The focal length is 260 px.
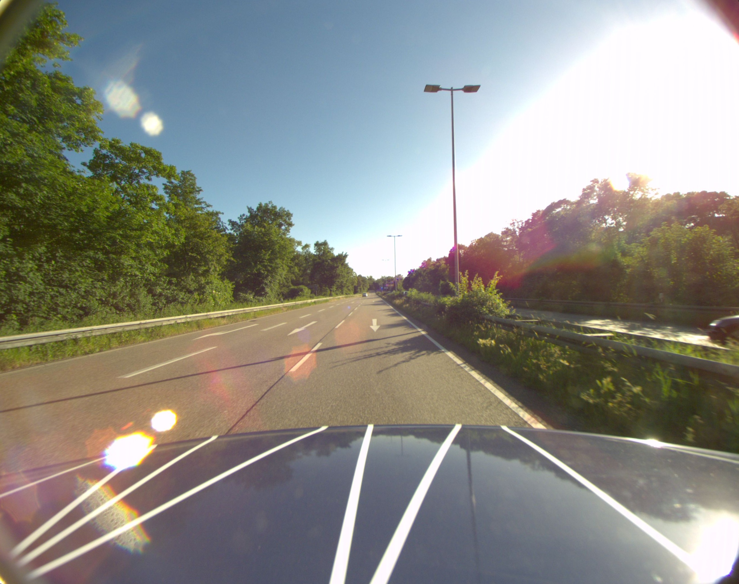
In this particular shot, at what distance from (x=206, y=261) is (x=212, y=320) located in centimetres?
717

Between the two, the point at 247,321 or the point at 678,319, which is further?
the point at 247,321

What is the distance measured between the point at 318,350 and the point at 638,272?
68.9ft

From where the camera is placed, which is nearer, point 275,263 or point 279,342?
point 279,342

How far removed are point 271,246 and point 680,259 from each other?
3297 cm

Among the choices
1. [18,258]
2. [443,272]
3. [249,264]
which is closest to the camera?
[18,258]

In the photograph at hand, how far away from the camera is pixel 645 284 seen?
1710cm

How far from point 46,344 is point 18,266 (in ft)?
16.0

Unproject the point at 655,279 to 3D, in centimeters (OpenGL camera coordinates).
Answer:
(1846, 100, -1686)

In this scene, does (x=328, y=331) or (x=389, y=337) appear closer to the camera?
(x=389, y=337)

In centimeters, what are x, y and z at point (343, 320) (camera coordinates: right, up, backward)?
(-162, -155, -1561)

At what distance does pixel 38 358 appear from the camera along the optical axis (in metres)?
6.84

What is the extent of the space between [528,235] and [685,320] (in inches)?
1632

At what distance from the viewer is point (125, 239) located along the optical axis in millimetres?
12038

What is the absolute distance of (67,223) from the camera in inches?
417

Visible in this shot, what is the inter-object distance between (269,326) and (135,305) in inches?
272

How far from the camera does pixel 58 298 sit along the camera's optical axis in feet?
34.5

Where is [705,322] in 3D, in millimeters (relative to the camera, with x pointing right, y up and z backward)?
(13159, -1086, -10201)

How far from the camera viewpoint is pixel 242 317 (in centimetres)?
1722

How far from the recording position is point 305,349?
7.87 metres

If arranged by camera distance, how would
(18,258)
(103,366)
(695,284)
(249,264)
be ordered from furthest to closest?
(249,264), (695,284), (18,258), (103,366)

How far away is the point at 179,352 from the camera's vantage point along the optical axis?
8.18 meters

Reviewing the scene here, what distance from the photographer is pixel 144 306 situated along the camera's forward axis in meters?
14.0
